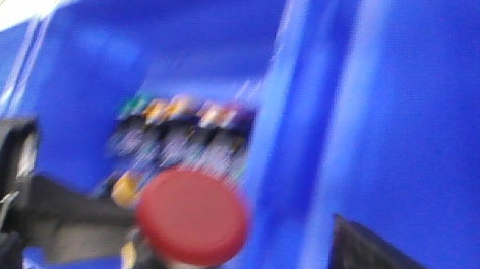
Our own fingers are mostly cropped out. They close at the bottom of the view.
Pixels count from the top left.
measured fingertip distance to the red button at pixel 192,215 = 1.4 in.
